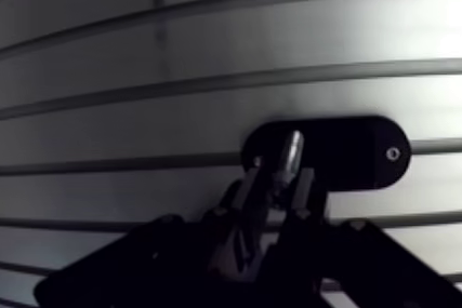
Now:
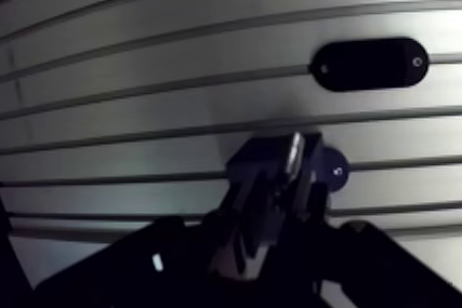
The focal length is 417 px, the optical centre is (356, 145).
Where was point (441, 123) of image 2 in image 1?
[425, 234]
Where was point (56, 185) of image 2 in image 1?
out of view
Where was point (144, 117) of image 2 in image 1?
[47, 200]
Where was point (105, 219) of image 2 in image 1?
out of view
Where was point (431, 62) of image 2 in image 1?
[413, 152]
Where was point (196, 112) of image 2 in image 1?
[102, 203]
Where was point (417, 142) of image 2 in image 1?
hidden
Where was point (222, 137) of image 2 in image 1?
hidden
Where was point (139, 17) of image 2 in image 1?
[35, 74]
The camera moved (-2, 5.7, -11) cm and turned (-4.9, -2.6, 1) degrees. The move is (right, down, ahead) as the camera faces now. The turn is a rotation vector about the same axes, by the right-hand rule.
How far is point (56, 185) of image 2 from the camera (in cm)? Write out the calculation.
Match in image 1: out of view, so can't triangulate
Depth by eye ≈ 43.9 cm
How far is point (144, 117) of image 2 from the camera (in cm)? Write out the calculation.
Match in image 1: (47, 200)
Lens distortion: too large to triangulate
Depth by eye ≈ 39.9 cm
